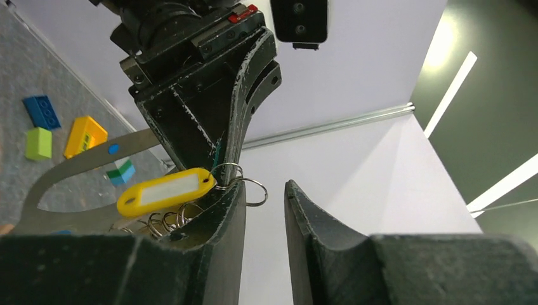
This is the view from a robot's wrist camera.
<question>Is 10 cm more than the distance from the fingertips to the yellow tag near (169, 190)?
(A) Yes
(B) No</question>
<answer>A</answer>
